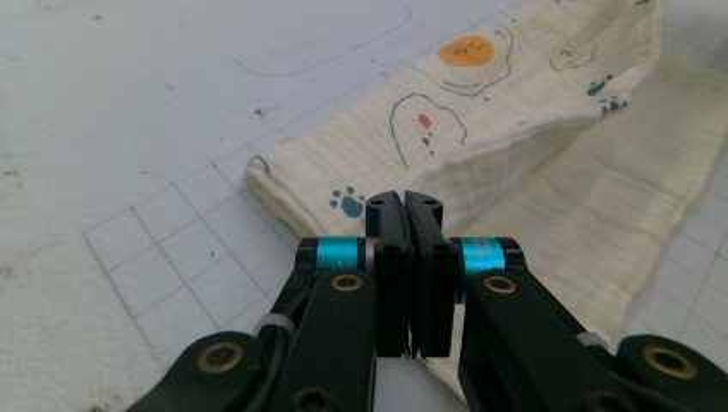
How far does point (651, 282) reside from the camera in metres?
0.156

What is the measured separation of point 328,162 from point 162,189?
7.6 centimetres

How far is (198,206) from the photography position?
162 mm

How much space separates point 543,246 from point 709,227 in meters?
0.090

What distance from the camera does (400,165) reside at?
18.0cm

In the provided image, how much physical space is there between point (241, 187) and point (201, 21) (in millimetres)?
161

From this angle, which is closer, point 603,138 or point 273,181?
point 273,181

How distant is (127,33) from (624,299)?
12.49 inches

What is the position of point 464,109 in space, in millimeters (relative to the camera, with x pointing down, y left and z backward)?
(-55, -58, -213)

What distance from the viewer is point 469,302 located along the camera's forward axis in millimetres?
72

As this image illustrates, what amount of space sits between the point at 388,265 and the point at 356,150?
109mm

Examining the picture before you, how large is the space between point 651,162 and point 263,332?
234mm

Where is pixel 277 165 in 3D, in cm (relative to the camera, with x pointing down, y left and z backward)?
(-1.8, 3.8, -16.7)

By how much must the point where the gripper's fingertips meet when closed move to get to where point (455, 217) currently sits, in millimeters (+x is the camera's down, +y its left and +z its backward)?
(-1, -30, -50)

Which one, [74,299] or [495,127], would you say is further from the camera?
[495,127]

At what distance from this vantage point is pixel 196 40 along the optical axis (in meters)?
0.244

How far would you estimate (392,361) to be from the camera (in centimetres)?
12.8

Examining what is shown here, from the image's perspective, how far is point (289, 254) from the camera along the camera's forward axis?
0.149m

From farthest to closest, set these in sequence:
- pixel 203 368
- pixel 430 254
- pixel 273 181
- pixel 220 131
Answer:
pixel 220 131 → pixel 273 181 → pixel 430 254 → pixel 203 368

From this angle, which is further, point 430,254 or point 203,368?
point 430,254

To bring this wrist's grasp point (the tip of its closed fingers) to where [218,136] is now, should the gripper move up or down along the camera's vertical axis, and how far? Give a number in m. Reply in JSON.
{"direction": "up", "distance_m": 0.042}

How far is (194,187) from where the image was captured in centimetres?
16.8

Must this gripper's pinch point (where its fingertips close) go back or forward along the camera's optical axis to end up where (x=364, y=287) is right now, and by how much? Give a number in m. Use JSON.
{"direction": "back", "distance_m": 0.043}

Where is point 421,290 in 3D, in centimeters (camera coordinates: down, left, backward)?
(1.9, -1.3, -8.1)

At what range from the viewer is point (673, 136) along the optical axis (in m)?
0.224

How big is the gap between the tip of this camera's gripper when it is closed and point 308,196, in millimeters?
58

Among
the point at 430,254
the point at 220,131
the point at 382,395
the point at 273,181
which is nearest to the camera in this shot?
the point at 430,254
